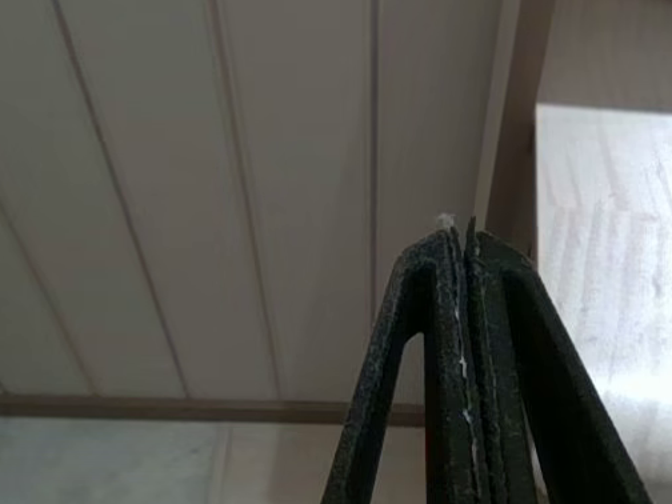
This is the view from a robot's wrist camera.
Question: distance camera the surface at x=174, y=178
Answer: Roughly 869 millimeters.

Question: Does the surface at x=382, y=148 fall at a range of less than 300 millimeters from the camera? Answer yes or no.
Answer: no

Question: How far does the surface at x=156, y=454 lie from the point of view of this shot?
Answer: Roughly 1230 millimeters from the viewpoint.

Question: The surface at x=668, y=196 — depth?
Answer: The surface at x=668, y=196 sits about 451 millimeters away.

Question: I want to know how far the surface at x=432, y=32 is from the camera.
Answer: 696 millimeters.

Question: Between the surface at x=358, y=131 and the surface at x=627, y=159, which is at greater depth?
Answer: The surface at x=358, y=131 is further.

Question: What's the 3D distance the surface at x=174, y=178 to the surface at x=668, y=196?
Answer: The distance is about 537 millimeters.

